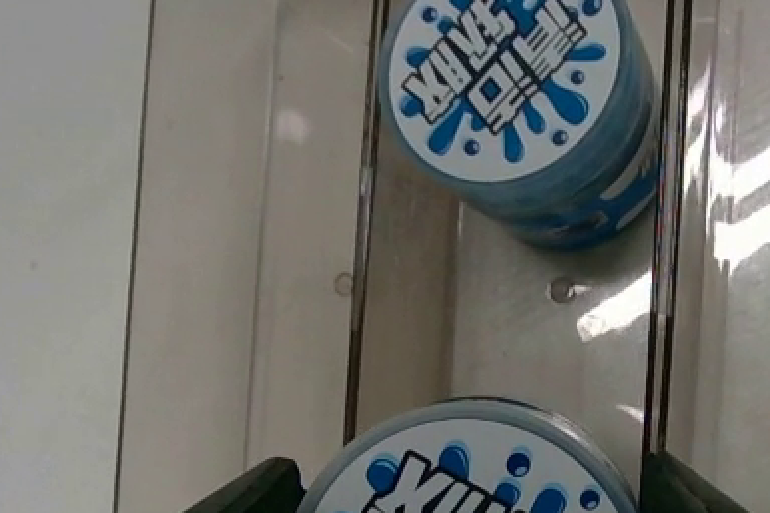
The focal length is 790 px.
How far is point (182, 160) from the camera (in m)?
0.306
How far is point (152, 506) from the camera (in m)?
0.299
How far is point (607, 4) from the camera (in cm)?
17.6
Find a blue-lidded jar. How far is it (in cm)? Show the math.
Location: (517, 84)
Edge pixels: (444, 183), (624, 2)
Size in the image = √((624 - 444)² + (183 - 2)²) = 255 px
Actual size ≈ 5.7 cm
Distance = focal length · actual size / size in the image = 790 · 5.7 / 255 = 17.7 cm
